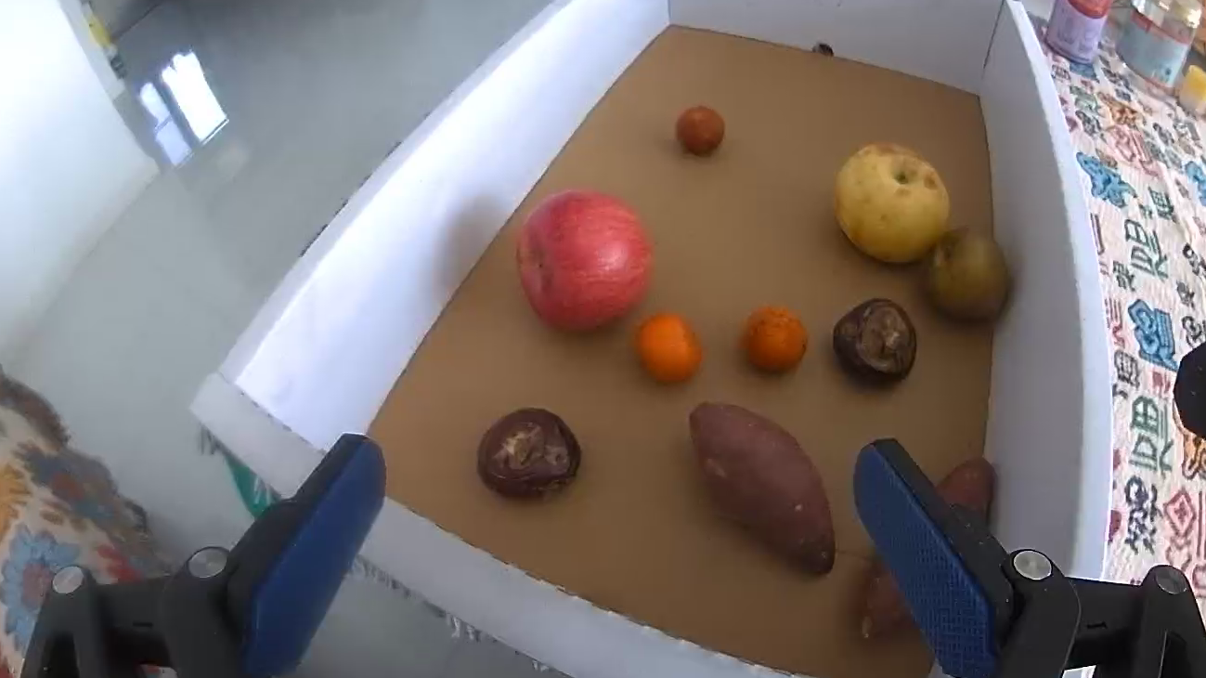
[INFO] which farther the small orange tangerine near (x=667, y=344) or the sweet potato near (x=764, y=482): The small orange tangerine.
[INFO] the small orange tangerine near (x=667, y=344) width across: 3 cm.
